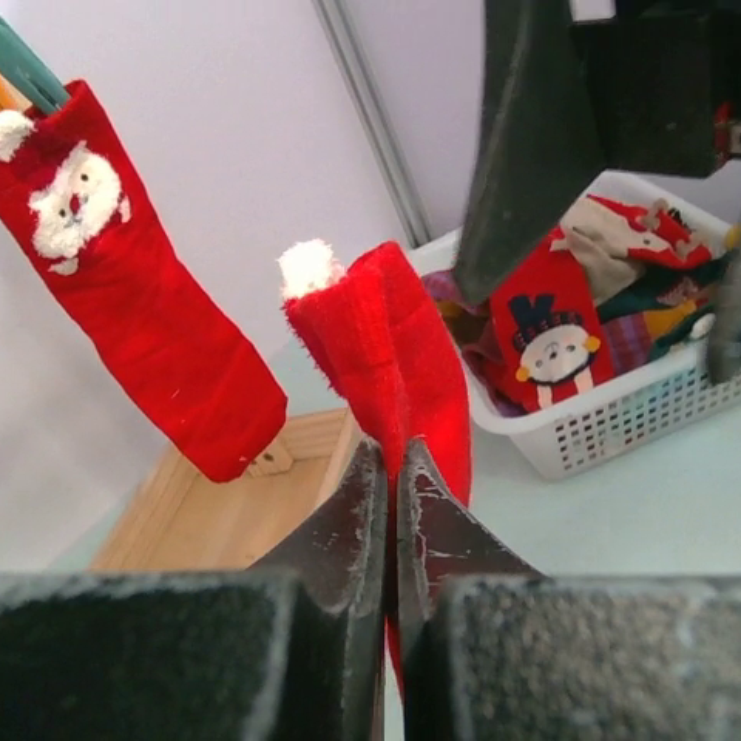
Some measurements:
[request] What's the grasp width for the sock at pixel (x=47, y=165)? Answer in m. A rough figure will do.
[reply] 0.06 m wide.
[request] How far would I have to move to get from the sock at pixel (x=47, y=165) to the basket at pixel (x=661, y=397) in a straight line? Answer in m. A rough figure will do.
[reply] They're about 0.42 m apart.
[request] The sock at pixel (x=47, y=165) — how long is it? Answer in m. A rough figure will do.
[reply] About 0.23 m, I think.
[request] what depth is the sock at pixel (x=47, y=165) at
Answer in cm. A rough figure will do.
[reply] I'd estimate 30 cm.
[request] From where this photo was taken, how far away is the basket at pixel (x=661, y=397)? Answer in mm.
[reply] Looks like 491 mm.
